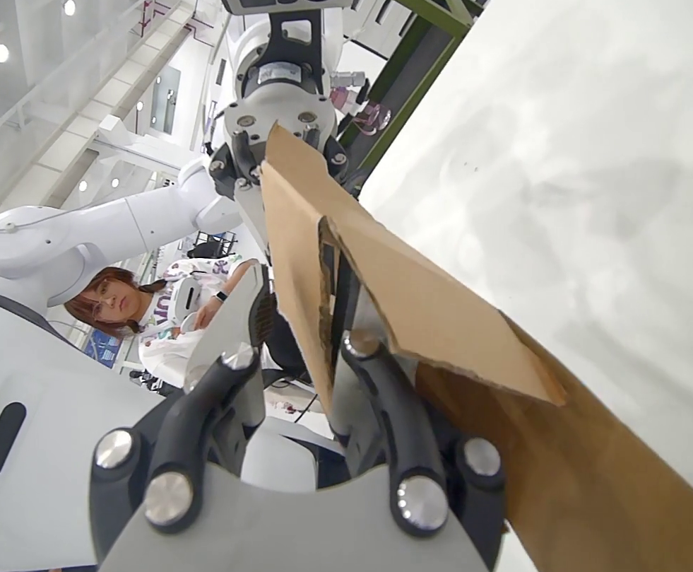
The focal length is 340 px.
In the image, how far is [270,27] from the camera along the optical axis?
21.5 cm

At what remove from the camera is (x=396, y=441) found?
0.227 ft

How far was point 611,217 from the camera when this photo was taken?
24.6 centimetres

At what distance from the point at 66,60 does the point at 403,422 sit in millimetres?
6690

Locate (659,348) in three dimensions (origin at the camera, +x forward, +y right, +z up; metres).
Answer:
(0.208, 0.186, -0.037)

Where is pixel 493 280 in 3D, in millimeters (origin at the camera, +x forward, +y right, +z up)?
(335, 139, 7)

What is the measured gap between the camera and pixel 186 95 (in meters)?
5.115

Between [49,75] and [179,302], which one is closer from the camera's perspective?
[179,302]

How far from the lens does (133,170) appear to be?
498.8cm

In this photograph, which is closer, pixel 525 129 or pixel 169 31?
pixel 525 129

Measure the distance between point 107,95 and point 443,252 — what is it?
6.756m

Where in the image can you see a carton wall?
(302,276)

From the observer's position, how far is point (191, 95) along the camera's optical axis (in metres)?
5.132

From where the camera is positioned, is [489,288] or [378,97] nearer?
[489,288]

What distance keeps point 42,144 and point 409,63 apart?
19.580 ft

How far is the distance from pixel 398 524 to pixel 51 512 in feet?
1.409

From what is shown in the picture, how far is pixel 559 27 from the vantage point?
310 millimetres

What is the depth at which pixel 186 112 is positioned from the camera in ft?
17.087
